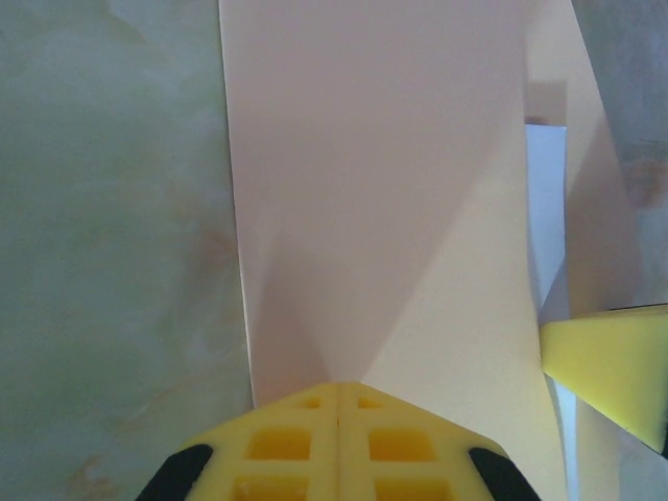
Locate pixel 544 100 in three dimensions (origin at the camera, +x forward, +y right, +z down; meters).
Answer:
(0.153, 0.079, -0.056)

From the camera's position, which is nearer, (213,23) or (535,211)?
(213,23)

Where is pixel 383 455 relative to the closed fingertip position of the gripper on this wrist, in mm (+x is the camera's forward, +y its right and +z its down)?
(-21, 8, 7)

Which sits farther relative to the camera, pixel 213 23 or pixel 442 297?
pixel 442 297

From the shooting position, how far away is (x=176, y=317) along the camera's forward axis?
79 mm

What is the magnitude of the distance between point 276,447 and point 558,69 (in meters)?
0.169

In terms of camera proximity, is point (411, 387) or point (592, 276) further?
point (592, 276)

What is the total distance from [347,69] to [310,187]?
0.109 ft

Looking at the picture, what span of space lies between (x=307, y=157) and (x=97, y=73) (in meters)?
0.044

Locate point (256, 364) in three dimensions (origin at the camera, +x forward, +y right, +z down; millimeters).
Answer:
(87, -17, 24)

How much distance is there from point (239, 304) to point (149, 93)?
4.5cm

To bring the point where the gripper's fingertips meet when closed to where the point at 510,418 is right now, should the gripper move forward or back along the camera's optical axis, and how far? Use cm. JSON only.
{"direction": "forward", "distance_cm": 3.3}

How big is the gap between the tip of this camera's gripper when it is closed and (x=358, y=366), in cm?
0.8

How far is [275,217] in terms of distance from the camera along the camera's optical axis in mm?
91

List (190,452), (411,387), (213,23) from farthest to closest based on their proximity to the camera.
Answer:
(411,387) → (213,23) → (190,452)

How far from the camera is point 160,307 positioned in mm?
77

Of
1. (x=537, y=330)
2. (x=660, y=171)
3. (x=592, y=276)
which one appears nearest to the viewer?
(x=537, y=330)

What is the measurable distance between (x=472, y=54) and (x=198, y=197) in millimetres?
102

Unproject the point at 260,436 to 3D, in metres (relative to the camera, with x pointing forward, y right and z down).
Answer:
(0.072, -0.013, 0.033)

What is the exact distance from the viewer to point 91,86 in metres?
0.073

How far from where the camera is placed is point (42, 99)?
6.9 centimetres

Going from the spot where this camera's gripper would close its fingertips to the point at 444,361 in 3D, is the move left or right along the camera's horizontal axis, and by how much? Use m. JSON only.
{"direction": "right", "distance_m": 0.030}

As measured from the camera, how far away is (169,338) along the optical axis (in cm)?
7.8

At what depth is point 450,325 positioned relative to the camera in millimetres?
118

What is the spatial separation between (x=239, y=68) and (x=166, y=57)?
0.015 m

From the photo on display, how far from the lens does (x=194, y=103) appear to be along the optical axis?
8.3cm

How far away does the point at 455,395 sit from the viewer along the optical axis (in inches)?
4.59
